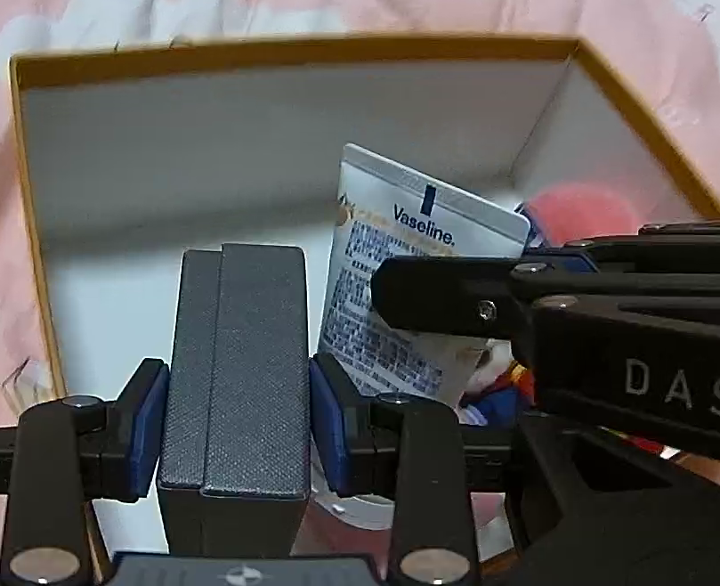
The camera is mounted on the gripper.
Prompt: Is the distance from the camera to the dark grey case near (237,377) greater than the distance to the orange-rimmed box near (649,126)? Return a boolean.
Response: False

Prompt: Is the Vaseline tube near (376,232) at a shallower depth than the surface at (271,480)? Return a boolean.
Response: False

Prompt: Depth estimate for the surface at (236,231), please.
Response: 33.6 centimetres

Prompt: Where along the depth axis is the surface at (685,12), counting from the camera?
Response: 46.7 centimetres

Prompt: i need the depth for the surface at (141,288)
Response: 30.4 centimetres

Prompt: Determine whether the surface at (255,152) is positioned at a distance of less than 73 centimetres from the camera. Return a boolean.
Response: True

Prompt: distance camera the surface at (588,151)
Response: 35.6 centimetres

